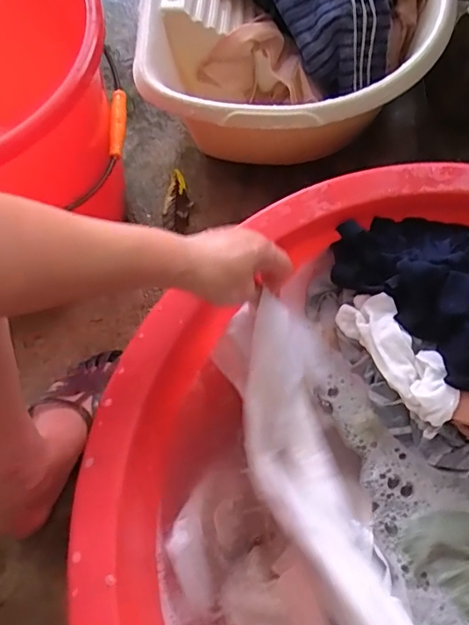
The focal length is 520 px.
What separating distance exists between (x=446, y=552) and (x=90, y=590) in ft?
1.054

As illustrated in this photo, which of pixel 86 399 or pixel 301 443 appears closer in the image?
pixel 301 443

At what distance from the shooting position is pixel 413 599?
1.595ft

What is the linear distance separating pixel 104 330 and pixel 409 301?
1.260 feet

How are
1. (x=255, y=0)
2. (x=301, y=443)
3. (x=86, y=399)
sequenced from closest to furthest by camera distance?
(x=301, y=443) < (x=86, y=399) < (x=255, y=0)

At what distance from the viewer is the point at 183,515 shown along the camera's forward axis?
0.522m

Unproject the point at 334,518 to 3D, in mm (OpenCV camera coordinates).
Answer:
(85, 175, 443)

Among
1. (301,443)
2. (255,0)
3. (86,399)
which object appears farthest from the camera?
(255,0)

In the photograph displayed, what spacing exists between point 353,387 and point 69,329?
14.13 inches

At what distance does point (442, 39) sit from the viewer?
0.596 metres

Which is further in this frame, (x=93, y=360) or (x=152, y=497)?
(x=93, y=360)

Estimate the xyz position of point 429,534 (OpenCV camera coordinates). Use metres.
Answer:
(0.188, 0.212, 0.495)

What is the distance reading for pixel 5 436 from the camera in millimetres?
447

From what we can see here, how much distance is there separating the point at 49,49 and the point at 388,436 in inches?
26.26

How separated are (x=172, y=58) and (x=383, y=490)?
0.596 meters

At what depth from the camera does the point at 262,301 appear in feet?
1.555

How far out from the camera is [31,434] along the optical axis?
1.552ft

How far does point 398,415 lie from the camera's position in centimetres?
51.9

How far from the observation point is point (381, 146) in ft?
2.492

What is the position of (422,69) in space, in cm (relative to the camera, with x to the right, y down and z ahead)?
(22.3, -28.8, 58.5)

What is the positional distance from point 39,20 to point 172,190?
26.1cm

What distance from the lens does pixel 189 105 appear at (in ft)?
1.870

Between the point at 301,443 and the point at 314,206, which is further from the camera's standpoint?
the point at 314,206
